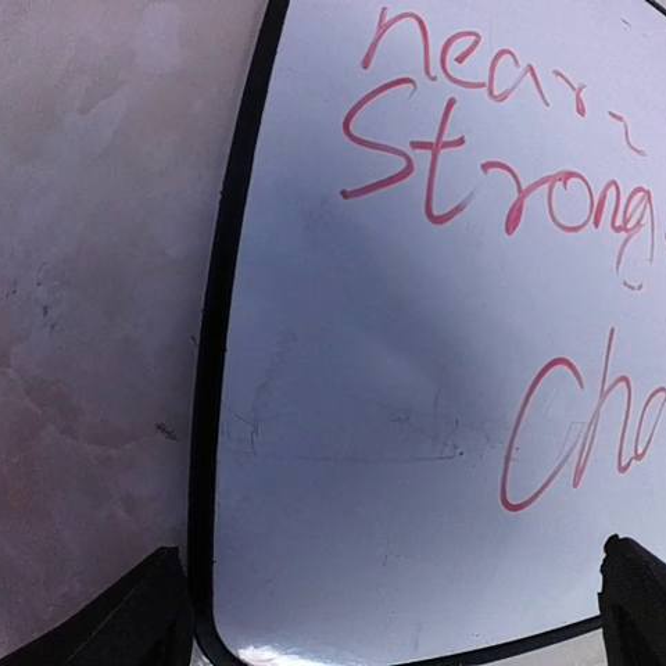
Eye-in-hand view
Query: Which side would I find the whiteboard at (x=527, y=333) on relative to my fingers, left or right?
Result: Right
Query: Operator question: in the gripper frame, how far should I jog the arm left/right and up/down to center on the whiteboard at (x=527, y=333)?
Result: Right by 3.9 centimeters and up by 2.7 centimeters
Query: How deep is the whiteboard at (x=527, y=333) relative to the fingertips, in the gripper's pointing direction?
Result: 6.0 centimeters
